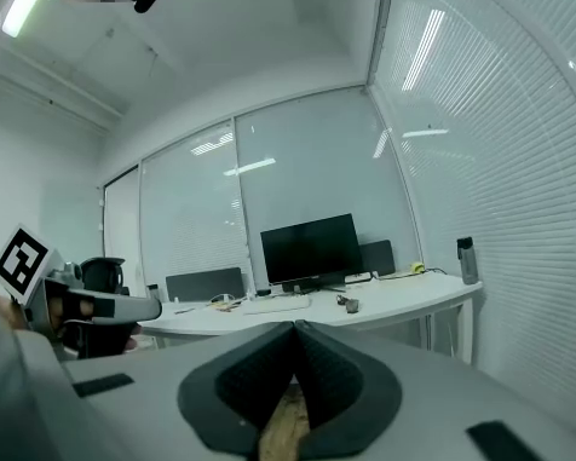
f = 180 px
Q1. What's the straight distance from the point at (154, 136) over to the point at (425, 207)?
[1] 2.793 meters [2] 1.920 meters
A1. 1

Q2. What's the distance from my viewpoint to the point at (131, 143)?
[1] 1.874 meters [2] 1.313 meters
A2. 1

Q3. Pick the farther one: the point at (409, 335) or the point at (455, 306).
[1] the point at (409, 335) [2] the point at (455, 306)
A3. 1

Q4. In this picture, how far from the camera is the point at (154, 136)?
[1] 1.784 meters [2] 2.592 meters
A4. 1

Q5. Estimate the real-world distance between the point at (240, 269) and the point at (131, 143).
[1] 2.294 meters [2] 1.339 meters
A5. 1

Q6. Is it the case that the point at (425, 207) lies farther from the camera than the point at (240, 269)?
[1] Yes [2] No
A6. 2

